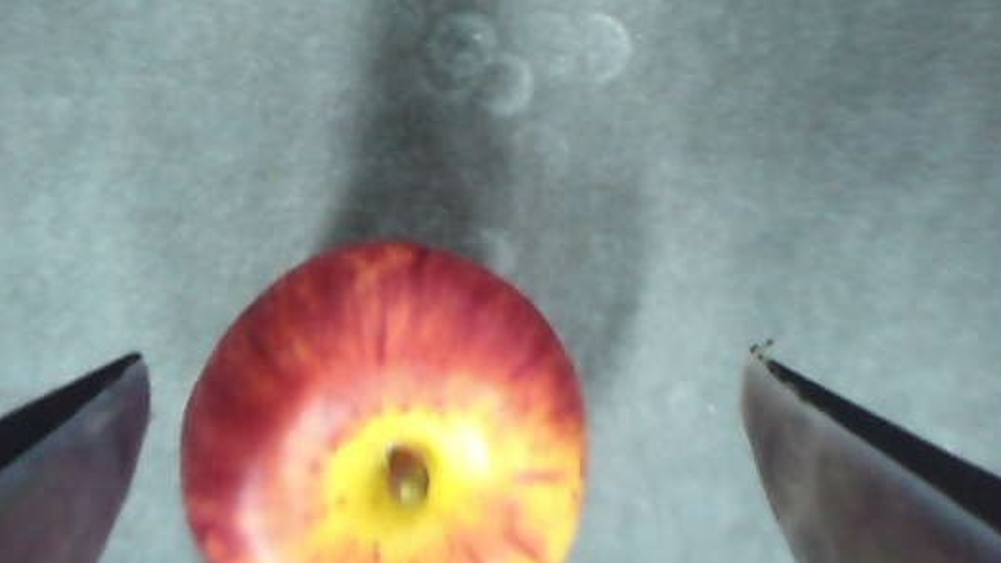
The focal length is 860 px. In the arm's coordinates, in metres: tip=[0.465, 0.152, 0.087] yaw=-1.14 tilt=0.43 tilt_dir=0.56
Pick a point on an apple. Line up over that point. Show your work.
Apple: at (385, 449)
Where the gripper would land: (458, 371)
Offset right in the picture ≈ -0.013 m
Offset up in the picture ≈ -0.013 m
Picture right, in the arm's axes = (cos(yaw), sin(yaw)) = (cos(-1.14), sin(-1.14)) = (0.418, -0.909)
Picture up, in the arm's axes = (-sin(yaw), cos(yaw)) = (0.909, 0.418)
Move = offset right × picture right + offset up × picture up = -0.013 × (0.418, -0.909) + (-0.013) × (0.909, 0.418) = (-0.017, 0.006) m
New position = tip + move = (0.465, 0.152) + (-0.017, 0.006) = (0.448, 0.158) m
Distance to move = √((-0.017)² + 0.006²) = 0.018 m
Lined up already (within 0.02 m)? 0.018 < 0.02, so yes
